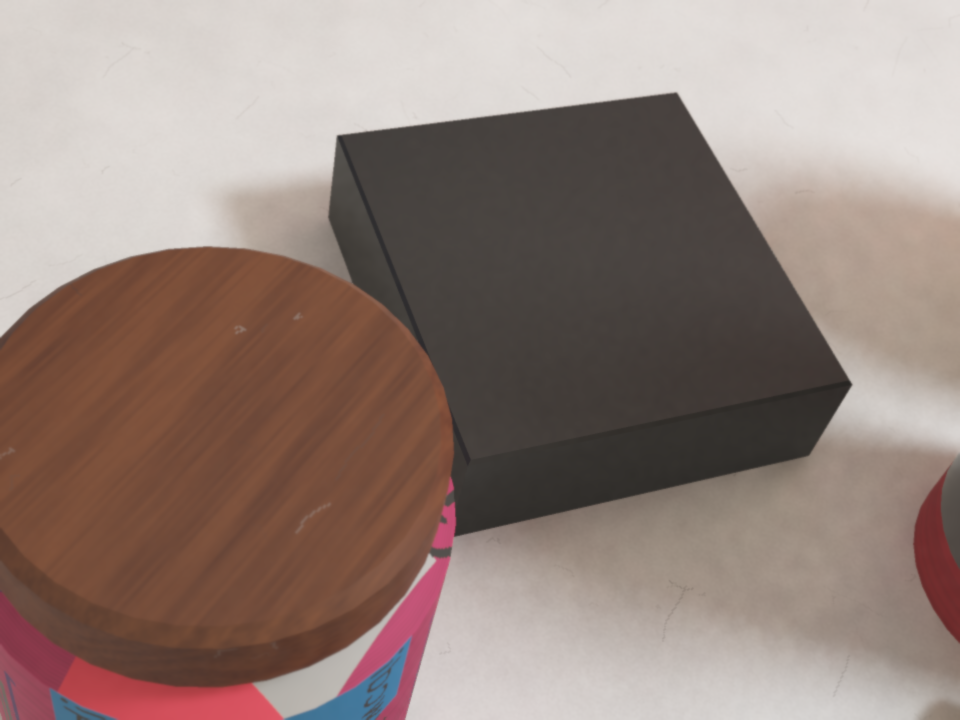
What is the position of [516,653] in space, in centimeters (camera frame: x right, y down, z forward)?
(0.7, 5.8, 27.8)

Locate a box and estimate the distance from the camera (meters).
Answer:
(584, 303), 0.298 meters

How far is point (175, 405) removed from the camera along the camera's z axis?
0.610 ft

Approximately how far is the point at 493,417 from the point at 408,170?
2.70 inches

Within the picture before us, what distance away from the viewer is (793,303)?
308 millimetres

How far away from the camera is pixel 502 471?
0.276 meters

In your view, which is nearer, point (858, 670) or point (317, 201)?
point (858, 670)

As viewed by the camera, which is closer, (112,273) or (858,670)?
(112,273)

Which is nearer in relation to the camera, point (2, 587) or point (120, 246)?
point (2, 587)

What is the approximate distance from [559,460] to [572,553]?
2.5cm

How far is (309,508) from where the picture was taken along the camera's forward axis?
0.180m

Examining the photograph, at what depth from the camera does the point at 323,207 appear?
1.125 ft

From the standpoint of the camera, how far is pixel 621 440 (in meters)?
0.282

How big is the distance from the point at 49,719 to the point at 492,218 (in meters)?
0.156

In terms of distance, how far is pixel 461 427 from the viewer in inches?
10.77

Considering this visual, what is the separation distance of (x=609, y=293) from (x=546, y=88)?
4.01 inches

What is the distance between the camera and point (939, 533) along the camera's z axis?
29.6 centimetres

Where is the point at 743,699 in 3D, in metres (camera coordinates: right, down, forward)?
(0.053, 0.068, 0.280)
